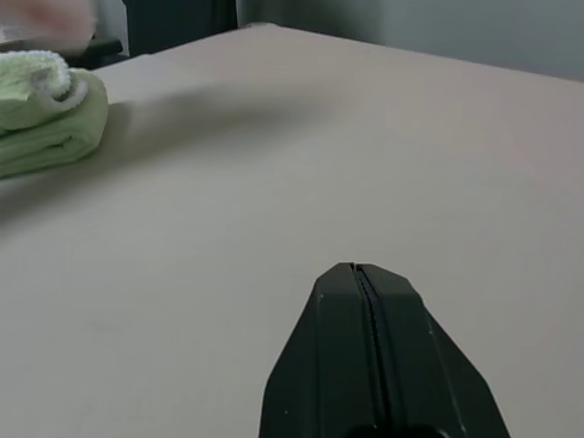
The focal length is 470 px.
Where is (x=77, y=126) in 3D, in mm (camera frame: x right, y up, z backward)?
(-179, 77, -397)

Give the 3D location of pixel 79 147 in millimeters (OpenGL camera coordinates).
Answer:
(-178, 60, -400)

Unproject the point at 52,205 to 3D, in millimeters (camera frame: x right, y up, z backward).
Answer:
(-174, 10, -345)

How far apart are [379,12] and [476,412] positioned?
91.8 centimetres

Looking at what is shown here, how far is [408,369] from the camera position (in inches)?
2.47

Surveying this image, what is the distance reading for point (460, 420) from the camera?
0.058 meters

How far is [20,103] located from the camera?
379 mm

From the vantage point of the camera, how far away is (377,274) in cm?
8.3

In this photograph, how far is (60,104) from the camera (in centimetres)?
39.0

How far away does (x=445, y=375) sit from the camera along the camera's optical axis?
63 millimetres

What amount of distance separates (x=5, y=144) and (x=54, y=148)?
35mm

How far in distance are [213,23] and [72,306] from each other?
68.1cm

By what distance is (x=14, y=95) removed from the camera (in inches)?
15.76

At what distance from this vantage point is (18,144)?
15.11 inches

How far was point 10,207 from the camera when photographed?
0.347 meters

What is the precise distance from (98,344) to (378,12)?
2.716 ft
